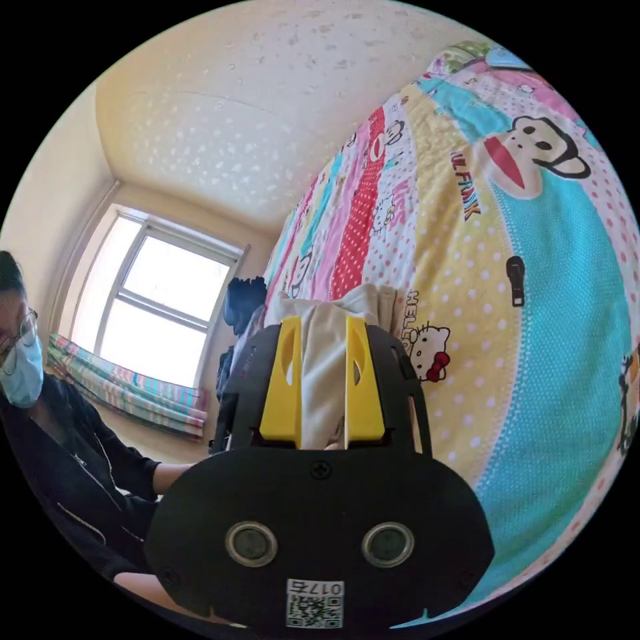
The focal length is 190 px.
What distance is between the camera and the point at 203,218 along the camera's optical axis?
60.86 inches

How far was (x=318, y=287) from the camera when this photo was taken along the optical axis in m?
0.438

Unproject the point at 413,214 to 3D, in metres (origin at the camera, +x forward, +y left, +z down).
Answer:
(0.209, -0.126, -0.154)

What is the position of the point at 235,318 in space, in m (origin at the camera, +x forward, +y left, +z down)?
(1.058, 0.523, -0.055)

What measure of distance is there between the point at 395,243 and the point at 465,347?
0.172 meters

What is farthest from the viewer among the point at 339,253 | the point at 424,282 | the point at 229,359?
the point at 229,359

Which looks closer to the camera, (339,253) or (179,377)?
(339,253)

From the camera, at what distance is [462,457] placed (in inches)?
3.55

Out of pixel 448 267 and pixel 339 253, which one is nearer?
pixel 448 267

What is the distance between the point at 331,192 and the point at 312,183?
2.241 feet

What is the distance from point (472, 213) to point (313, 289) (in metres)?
0.374

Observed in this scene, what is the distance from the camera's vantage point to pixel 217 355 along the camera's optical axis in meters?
1.679

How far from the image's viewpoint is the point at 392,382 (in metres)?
0.076

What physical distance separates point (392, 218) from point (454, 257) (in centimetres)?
14.5

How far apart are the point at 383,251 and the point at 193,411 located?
6.293 ft

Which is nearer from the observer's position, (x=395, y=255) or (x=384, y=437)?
(x=384, y=437)

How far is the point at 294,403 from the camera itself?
2.74 inches

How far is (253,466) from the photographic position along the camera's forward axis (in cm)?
4.4

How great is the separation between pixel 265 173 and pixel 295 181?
24.3 centimetres

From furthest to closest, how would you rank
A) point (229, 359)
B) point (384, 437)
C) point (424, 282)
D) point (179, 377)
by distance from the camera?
point (179, 377) > point (229, 359) > point (424, 282) > point (384, 437)

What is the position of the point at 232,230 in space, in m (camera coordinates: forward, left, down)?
(1.702, 0.950, -1.033)

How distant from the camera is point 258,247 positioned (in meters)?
1.847

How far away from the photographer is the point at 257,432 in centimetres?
6.1
